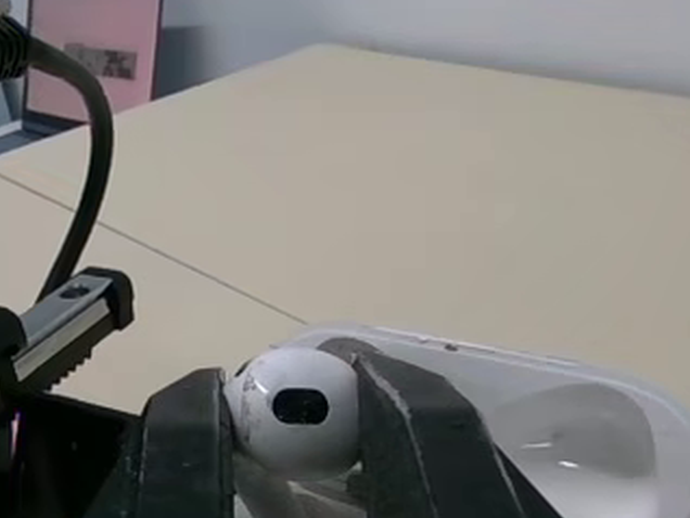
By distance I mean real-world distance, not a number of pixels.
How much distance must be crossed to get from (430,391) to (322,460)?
0.015 m

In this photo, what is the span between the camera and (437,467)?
0.072 m

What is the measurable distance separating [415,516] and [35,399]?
9.0 centimetres

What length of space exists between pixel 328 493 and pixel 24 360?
0.231 ft

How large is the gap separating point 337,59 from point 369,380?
77.4 centimetres

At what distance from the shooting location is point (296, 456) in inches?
3.52

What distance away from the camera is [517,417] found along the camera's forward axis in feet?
0.358

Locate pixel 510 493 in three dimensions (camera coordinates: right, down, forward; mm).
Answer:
(13, 19, 71)

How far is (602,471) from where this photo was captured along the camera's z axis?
0.108 m

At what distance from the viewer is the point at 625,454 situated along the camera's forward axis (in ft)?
0.350

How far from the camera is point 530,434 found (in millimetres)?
109

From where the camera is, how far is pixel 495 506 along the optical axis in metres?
0.069

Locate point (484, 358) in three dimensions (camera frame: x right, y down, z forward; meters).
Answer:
(0.017, 0.013, 0.109)

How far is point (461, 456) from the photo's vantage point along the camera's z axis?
2.91 inches

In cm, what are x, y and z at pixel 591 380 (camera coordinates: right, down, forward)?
(2.9, 1.5, 10.6)

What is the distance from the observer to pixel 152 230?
51.9 cm
